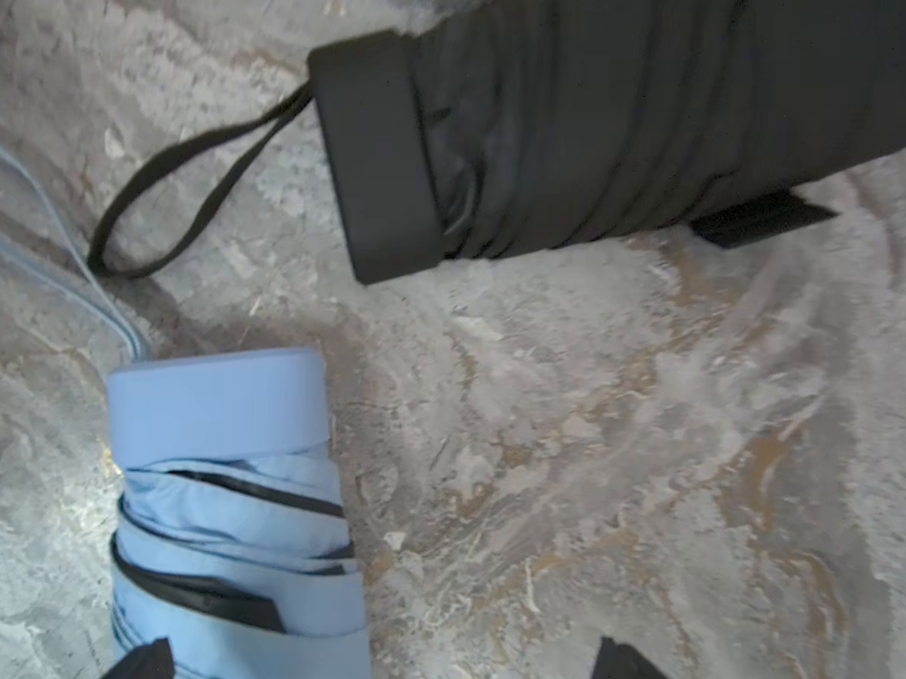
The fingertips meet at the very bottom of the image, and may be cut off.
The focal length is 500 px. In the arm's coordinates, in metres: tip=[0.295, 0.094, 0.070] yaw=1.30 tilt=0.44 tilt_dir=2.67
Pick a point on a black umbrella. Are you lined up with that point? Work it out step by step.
Black umbrella: at (671, 94)
Going straight down, the gripper lands at: (372, 555)
Offset right in the picture ~ 0.067 m
Offset up in the picture ~ 0.114 m
Picture right, in the arm's axes = (cos(yaw), sin(yaw)) = (cos(1.30), sin(1.30)) = (0.267, 0.964)
Picture up, in the arm's axes = (-sin(yaw), cos(yaw)) = (-0.964, 0.267)
Move = offset right * picture right + offset up * picture up = 0.067 * (0.267, 0.964) + 0.114 * (-0.964, 0.267) = (-0.092, 0.095) m
Goal = tip + move = (0.295, 0.094) + (-0.092, 0.095) = (0.203, 0.189) m
Distance to move = sqrt((-0.092)**2 + 0.095**2) = 0.132 m
Lined up (within 0.02 m)? 0.132 >= 0.02, so no
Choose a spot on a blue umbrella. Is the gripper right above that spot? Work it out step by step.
Blue umbrella: at (240, 565)
Going straight down, the gripper lands at: (372, 555)
Offset right in the picture ~ -0.032 m
Offset up in the picture ~ 0.012 m
Picture right, in the arm's axes = (cos(yaw), sin(yaw)) = (cos(1.30), sin(1.30)) = (0.267, 0.964)
Picture up, in the arm's axes = (-sin(yaw), cos(yaw)) = (-0.964, 0.267)
Move = offset right * picture right + offset up * picture up = -0.032 * (0.267, 0.964) + 0.012 * (-0.964, 0.267) = (-0.020, -0.028) m
Goal = tip + move = (0.295, 0.094) + (-0.020, -0.028) = (0.275, 0.066) m
Distance to move = sqrt((-0.020)**2 + (-0.028)**2) = 0.034 m
Lined up (within 0.02 m)? 0.034 >= 0.02, so no
